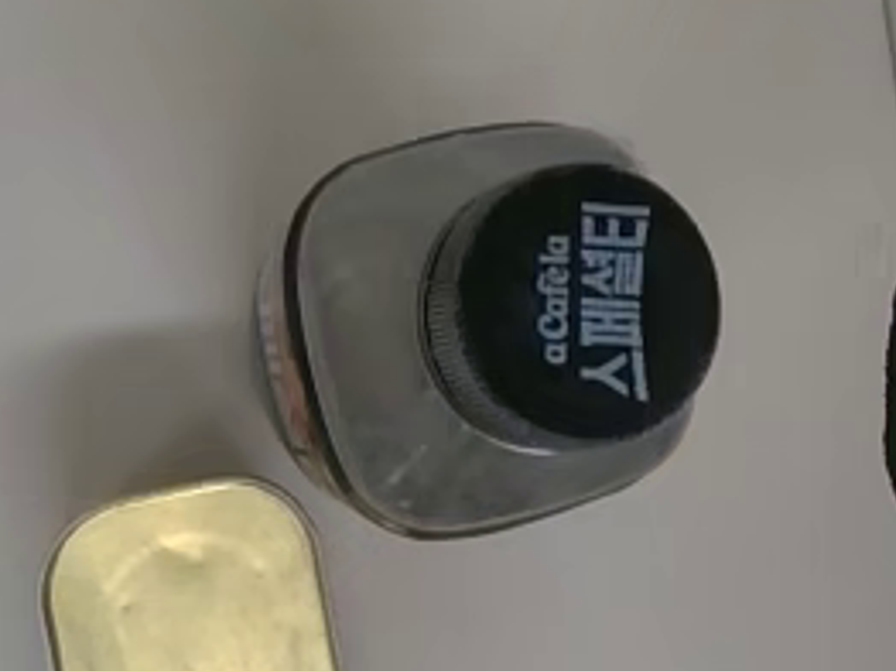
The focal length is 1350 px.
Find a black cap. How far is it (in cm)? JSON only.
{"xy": [569, 306], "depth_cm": 18.0}
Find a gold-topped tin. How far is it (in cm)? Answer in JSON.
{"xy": [189, 617], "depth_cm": 26.9}
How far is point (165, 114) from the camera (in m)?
0.329
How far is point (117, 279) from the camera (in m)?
0.321
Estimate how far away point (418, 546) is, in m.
0.332
